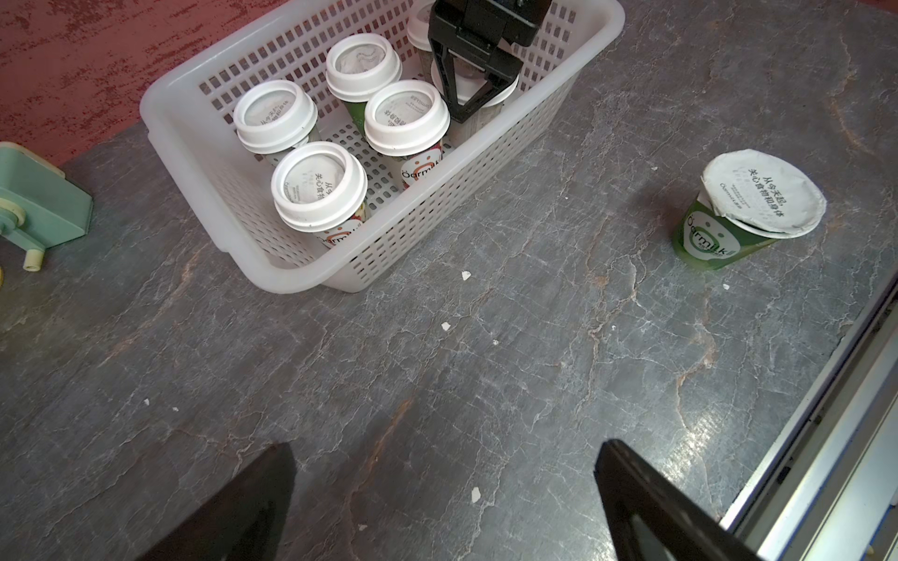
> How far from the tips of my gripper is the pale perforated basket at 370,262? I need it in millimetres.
171 mm
